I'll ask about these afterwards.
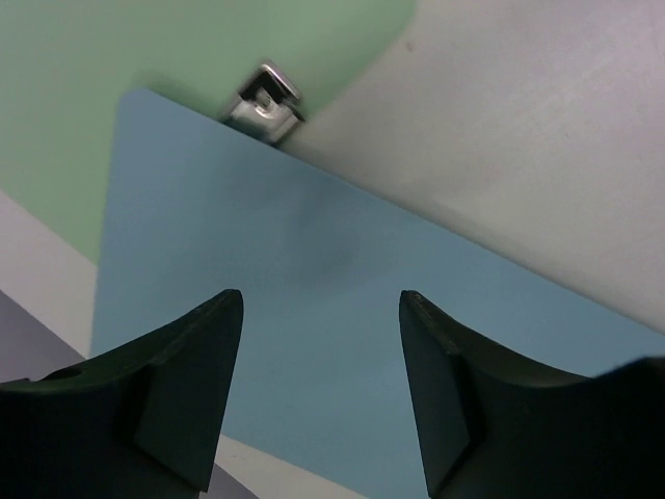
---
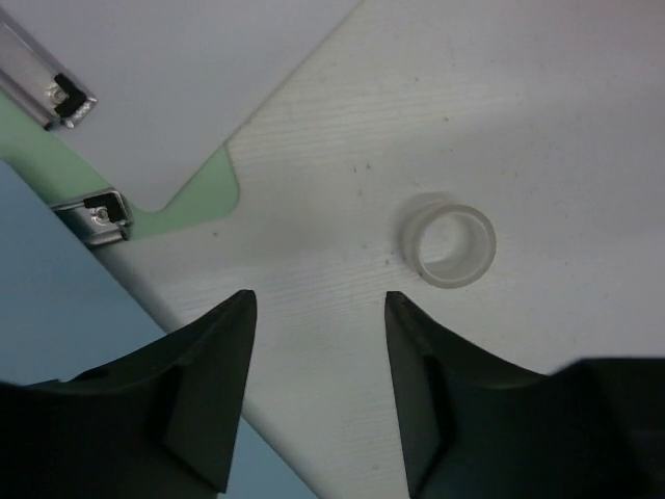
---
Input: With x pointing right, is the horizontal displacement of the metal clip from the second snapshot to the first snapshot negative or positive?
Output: Positive
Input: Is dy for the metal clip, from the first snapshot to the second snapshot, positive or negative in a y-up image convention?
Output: Negative
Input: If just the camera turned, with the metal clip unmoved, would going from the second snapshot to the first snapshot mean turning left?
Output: Yes
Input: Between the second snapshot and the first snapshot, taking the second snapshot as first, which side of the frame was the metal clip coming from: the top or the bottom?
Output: The bottom
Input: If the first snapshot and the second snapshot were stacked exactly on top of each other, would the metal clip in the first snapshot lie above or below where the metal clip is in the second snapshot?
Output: Above
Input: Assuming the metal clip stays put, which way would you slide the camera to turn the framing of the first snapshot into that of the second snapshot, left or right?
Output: Right
